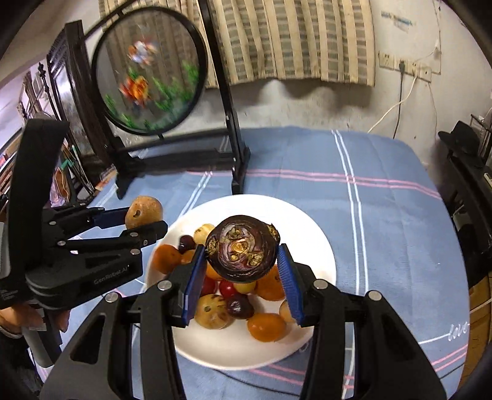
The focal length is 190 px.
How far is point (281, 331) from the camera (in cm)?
16.5
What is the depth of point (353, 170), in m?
0.328
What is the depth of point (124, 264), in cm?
9.4
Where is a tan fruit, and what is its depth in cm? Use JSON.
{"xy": [144, 212], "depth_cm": 16.8}
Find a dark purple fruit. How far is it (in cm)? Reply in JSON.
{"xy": [243, 254], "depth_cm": 10.5}
